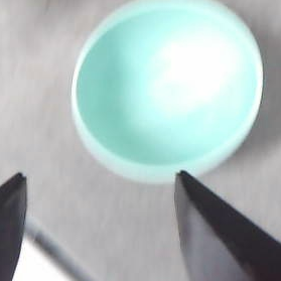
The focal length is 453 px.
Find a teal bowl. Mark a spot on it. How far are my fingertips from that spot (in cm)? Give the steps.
Where the fingertips would meet: pixel (102, 187), depth ≈ 12.3 cm
Teal bowl: pixel (168, 85), depth ≈ 33.9 cm
Ahead = object depth − fingertip depth = 33.9 − 12.3 = 21.6 cm
Right of the fingertips ≈ 5.1 cm
Down from the fingertips ≈ -2.5 cm
Distance = √(ahead² + right² + down²) = √(21.6² + 5.1² + (-2.5)²) = 22.3 cm
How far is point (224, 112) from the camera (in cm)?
30.8
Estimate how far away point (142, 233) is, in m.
0.310
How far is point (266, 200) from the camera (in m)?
0.289
